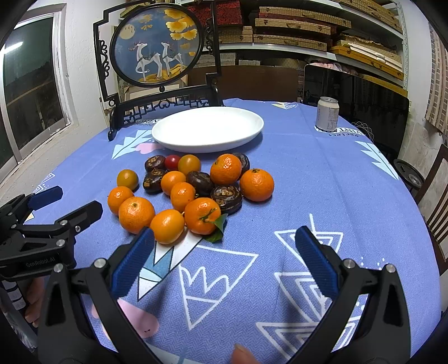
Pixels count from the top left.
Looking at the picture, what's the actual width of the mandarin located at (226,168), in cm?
4.1 cm
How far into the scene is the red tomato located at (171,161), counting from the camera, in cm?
27.1 cm
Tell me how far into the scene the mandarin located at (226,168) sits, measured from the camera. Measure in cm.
21.9 cm
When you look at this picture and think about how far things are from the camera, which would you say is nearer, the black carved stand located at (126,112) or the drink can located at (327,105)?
the drink can
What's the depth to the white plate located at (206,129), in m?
0.412 m
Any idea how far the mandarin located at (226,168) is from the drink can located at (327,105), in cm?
35.6 cm
